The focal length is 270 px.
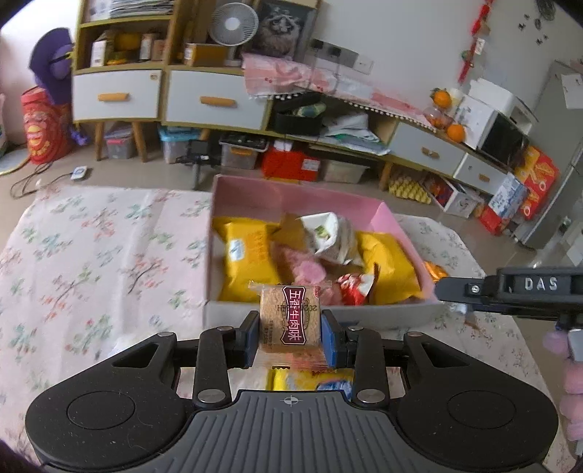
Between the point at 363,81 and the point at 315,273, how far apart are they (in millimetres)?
1201

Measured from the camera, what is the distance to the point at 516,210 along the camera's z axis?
4.230 feet

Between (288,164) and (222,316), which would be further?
(288,164)

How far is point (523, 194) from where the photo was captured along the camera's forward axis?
3.952ft

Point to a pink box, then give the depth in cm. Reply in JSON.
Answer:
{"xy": [292, 197], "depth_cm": 36.0}

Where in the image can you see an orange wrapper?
(435, 271)

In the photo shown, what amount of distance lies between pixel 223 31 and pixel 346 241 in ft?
3.069

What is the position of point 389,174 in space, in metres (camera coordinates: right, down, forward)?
(0.461, -0.367, 1.206)

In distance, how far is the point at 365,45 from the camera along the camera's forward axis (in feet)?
3.094

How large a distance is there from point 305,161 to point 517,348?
3.163 feet

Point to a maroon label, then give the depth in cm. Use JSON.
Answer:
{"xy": [292, 317], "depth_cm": 13.5}

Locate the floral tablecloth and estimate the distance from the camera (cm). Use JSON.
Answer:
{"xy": [91, 262], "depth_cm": 23.4}

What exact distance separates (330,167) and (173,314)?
3.364 feet

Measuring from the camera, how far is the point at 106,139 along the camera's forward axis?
82.7 cm

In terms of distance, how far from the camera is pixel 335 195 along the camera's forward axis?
37.2 cm

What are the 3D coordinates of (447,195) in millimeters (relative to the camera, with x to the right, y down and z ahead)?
(870, -312, 1334)

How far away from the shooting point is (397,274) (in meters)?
0.279

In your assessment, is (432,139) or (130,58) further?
(432,139)

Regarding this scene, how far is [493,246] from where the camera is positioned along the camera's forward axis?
1.316m

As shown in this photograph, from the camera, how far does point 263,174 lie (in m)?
1.075

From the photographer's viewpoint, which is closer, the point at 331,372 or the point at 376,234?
the point at 331,372
